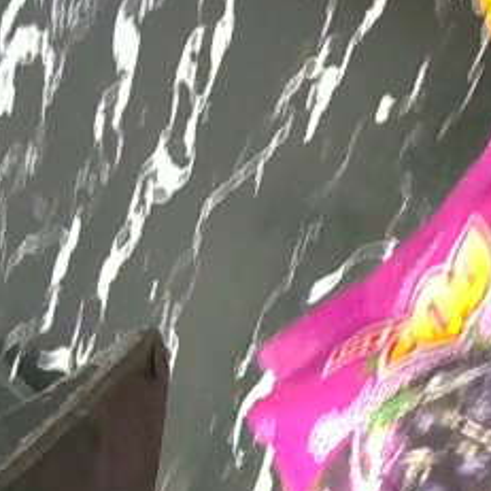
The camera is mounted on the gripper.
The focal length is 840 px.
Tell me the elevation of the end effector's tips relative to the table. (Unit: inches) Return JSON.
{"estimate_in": 5.7}
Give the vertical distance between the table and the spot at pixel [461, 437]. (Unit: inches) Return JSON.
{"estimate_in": 2.7}
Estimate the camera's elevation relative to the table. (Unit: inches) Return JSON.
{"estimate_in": 10.8}
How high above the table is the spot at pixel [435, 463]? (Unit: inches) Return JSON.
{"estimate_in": 2.8}
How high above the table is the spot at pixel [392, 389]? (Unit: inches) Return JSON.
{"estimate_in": 2.7}
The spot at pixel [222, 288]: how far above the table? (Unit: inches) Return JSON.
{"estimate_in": 0.0}
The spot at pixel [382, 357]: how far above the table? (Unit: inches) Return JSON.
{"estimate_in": 2.4}
